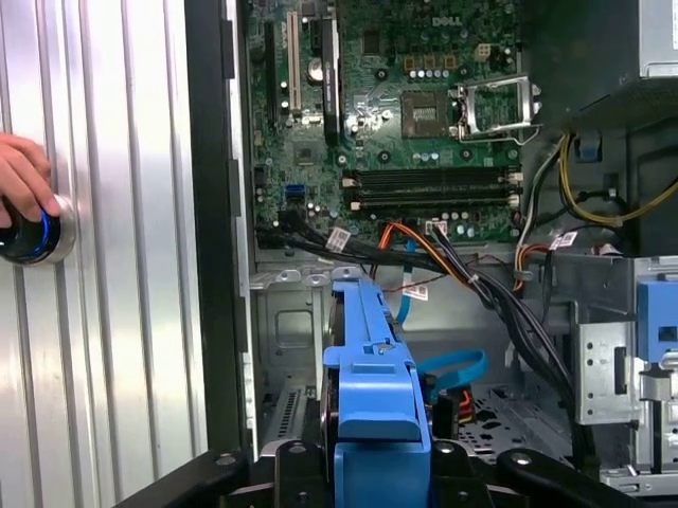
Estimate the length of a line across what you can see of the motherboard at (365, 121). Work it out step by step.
Physical size ≈ 23.8 cm
Edge pixels: (253, 121), (516, 121)
Size in the image = 516 - 253 = 263 px
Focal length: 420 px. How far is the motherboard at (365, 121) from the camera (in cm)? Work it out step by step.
Distance = focal length · physical size / size in the image = 420 · 23.8 / 263 = 38.0 cm
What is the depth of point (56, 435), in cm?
40.9
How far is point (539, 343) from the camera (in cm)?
30.3
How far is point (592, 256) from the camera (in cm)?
27.5
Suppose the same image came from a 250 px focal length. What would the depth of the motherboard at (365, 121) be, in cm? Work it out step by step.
Distance = focal length · physical size / size in the image = 250 · 23.8 / 263 = 22.6 cm
